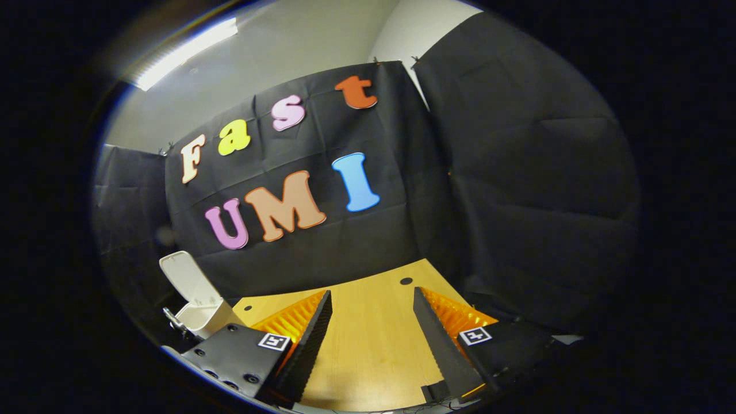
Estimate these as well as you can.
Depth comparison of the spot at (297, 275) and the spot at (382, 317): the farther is the spot at (297, 275).
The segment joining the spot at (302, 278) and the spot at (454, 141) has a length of 1.085 m.
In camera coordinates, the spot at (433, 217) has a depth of 0.885 m.
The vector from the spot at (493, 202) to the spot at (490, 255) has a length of 0.329 m.
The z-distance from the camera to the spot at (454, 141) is 0.747 m.
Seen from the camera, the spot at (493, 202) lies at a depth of 0.669 m.
